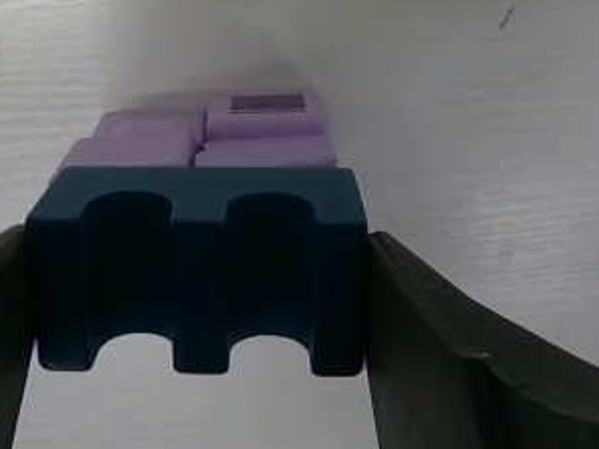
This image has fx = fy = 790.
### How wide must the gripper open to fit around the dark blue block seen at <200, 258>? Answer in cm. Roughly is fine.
4 centimeters

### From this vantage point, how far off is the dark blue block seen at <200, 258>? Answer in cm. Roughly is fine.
13 centimeters

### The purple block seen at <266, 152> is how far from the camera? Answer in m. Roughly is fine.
0.17 meters

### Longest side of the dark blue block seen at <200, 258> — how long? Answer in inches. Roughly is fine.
2 inches

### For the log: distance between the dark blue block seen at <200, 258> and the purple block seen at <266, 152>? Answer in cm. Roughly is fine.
4 centimeters

